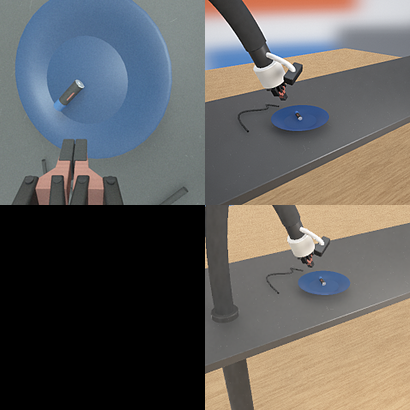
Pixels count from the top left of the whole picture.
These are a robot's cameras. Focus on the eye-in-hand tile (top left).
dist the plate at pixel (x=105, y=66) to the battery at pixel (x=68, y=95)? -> It comes to 6 centimetres.
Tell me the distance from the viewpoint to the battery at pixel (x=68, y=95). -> Around 19 centimetres.
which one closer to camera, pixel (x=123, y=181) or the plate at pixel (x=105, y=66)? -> Should be the plate at pixel (x=105, y=66).
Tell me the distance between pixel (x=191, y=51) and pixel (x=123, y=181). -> 18 centimetres
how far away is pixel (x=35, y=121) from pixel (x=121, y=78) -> It's about 14 centimetres.
